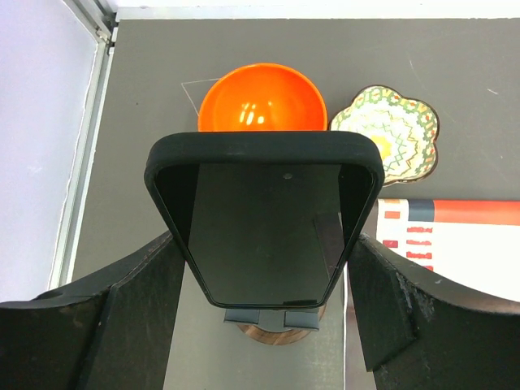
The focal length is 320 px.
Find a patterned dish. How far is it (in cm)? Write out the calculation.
Pixel: (394, 134)
Edges: (357, 94), (430, 170)
Apparent size = sqrt((430 - 357)**2 + (170 - 94)**2) = 105 px
Physical size ~ 9.6 cm
Depth = focal length * physical size / apparent size = 320 * 9.6 / 105 = 29.3 cm
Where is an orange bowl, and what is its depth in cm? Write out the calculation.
Pixel: (260, 97)
Edges: (205, 97), (322, 97)
Apparent size = 322 - 205 = 117 px
Physical size ~ 10.5 cm
Depth = focal length * physical size / apparent size = 320 * 10.5 / 117 = 28.7 cm
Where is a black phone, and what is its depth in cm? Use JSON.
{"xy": [264, 220], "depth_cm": 11.3}
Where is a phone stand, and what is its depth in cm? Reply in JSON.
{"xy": [276, 331], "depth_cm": 28.0}
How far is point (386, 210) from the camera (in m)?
0.296
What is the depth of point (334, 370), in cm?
27.6
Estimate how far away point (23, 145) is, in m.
0.307
